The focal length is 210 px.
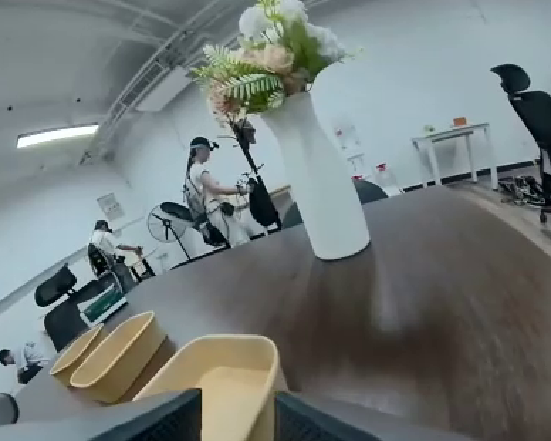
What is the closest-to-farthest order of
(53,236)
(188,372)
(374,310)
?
1. (188,372)
2. (374,310)
3. (53,236)

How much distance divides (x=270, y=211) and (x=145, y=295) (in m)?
1.67

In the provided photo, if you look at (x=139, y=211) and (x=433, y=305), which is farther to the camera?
(x=139, y=211)

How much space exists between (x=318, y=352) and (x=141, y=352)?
0.25 m

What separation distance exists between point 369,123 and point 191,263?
2.94 m

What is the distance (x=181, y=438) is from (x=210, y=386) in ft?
0.40

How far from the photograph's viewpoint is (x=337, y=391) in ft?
0.40

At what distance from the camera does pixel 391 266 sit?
9.91 inches

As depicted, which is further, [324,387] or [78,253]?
[78,253]

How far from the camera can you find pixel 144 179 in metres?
4.05

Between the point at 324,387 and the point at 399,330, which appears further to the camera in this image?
the point at 399,330

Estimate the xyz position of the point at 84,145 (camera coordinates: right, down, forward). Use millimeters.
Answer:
(-3312, -1613, 3096)

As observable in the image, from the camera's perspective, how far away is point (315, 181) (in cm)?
30.6

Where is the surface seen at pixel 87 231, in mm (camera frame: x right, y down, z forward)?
(-3293, -23, 3007)

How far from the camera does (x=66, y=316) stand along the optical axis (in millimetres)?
834

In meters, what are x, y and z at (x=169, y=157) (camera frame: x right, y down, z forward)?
(-1.886, -1.254, 3.777)

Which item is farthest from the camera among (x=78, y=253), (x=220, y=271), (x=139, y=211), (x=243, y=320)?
(x=139, y=211)

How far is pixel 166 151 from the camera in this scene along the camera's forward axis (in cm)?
375.5

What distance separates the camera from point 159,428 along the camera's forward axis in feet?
0.14

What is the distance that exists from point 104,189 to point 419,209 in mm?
4885

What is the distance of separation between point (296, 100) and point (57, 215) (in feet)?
14.05

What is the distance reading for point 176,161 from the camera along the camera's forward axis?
376.1 cm

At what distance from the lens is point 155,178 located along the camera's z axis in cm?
396.5
